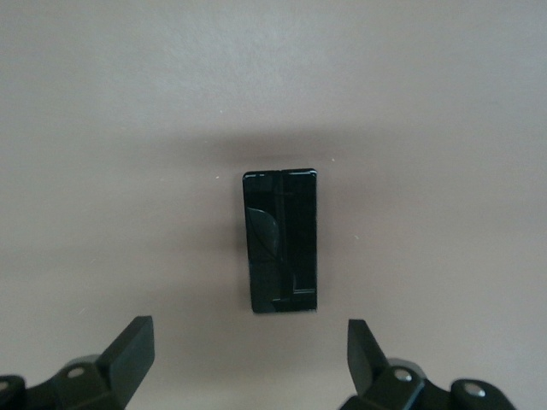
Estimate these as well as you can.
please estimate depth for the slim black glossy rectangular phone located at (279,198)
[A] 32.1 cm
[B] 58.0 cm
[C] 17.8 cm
[A] 32.1 cm
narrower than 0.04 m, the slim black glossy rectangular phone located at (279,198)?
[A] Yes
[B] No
[B] No
